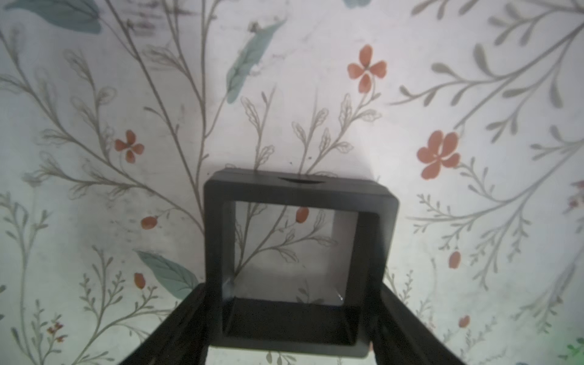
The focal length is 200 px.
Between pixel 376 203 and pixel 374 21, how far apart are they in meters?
0.07

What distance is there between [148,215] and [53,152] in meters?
0.05

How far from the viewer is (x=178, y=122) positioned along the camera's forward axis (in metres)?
0.09

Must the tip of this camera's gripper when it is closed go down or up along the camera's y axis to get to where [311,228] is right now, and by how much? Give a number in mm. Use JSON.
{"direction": "up", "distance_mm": 28}

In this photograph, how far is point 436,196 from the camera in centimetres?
9.4

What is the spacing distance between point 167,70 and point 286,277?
0.333 feet

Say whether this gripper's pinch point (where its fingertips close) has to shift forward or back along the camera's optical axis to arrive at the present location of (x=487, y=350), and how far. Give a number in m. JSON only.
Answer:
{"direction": "forward", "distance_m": 0.019}

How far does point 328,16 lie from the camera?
78 millimetres

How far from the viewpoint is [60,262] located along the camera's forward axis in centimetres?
10.1

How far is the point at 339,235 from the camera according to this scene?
0.10m

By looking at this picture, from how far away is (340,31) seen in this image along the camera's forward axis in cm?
7.9

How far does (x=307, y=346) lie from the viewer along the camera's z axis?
8.9 cm

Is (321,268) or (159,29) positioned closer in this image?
(159,29)

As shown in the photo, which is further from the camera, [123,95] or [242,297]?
[242,297]

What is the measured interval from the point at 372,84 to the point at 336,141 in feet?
0.08

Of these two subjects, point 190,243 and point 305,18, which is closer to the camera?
point 305,18

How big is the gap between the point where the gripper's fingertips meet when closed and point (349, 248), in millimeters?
35

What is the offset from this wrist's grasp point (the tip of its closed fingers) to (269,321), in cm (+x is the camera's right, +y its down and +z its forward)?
(-1.0, 1.2, 0.1)

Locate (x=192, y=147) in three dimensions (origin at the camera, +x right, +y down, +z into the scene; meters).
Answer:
(-0.042, -0.013, 0.089)

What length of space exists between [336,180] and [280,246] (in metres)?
0.04

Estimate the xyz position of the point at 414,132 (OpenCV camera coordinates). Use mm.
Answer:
(54, -18, 88)

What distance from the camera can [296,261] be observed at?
0.333 ft

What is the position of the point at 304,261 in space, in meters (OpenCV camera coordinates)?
(0.008, 0.038, 0.102)

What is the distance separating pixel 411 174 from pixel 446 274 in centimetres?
5.4

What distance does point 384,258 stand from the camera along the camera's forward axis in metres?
0.08
